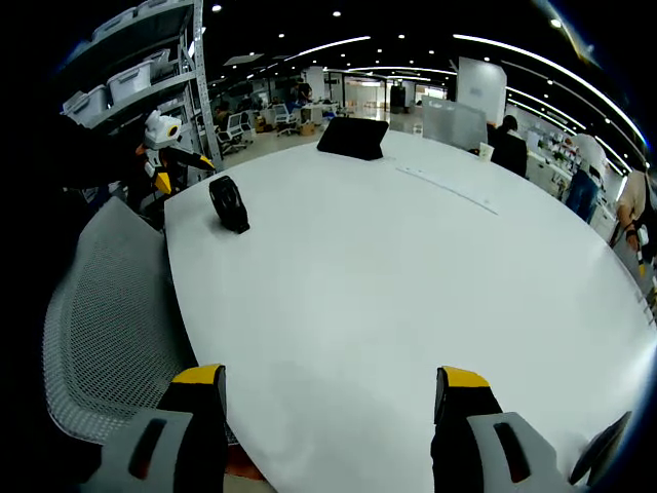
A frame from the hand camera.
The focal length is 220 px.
Query: distance from camera to the surface at (373, 313)?
A. 3 inches B. 9 inches C. 6 inches
Result: B
Query: State how much farther from the camera the surface at (256, 89) is than the surface at (480, 350).
A. 275 inches B. 140 inches
Result: B
Query: is the surface at (153, 287) further away than 20 inches from cam
A. Yes B. No
Result: B
Query: Can you estimate how far the surface at (153, 287) is from the surface at (423, 169)?
A. 15 inches B. 26 inches
Result: B
Query: Quick one: depth of the surface at (423, 169)?
A. 20 inches B. 12 inches C. 59 inches D. 35 inches
Result: A
Query: Give me the depth of the surface at (258, 176).
A. 21 inches B. 103 inches C. 60 inches D. 35 inches
Result: A
Query: Find out if the surface at (429, 258) is farther than 7 inches from the camera
A. No B. Yes
Result: B
